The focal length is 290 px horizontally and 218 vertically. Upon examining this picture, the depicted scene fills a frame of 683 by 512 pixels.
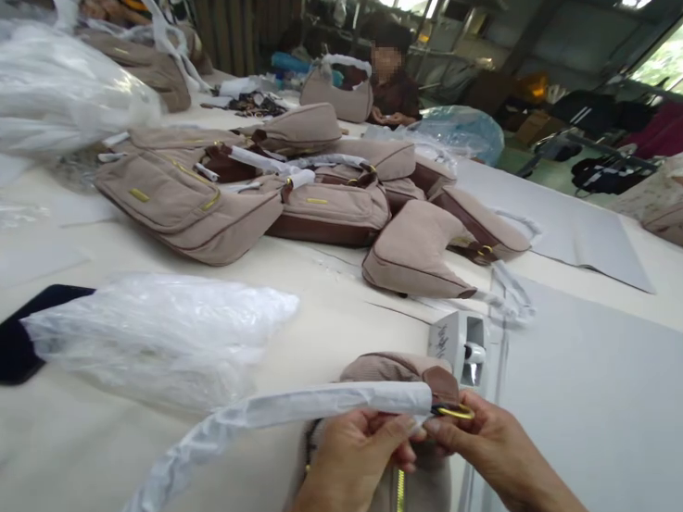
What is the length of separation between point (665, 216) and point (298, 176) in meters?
1.654

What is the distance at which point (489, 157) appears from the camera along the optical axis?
9.630ft

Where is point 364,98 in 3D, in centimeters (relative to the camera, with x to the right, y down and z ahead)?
(10.8, -92.9, 131.8)

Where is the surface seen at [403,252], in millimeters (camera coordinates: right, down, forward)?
(117, -8, 523)

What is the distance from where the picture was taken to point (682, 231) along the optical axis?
1.134 m

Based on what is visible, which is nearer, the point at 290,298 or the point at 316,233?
the point at 290,298

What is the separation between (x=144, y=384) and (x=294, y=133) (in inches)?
28.64

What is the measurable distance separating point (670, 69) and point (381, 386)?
764.0 centimetres

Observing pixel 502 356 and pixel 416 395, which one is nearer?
pixel 416 395

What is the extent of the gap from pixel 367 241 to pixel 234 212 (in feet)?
0.905

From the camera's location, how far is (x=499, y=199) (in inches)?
42.79

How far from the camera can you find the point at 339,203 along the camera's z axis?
61.8cm

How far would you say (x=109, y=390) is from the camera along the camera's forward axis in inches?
14.75

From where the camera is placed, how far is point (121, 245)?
57.7 cm

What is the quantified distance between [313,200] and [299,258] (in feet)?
0.540

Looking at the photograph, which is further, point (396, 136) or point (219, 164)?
point (396, 136)

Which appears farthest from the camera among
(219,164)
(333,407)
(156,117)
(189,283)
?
(156,117)

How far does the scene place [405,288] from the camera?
0.551 meters

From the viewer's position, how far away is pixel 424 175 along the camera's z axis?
906 millimetres

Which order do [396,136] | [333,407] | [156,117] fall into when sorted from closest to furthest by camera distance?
1. [333,407]
2. [156,117]
3. [396,136]

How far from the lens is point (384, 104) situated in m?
1.552

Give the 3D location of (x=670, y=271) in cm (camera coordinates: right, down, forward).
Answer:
(122.2, 7.3, 96.5)

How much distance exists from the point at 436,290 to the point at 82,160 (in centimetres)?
82.9
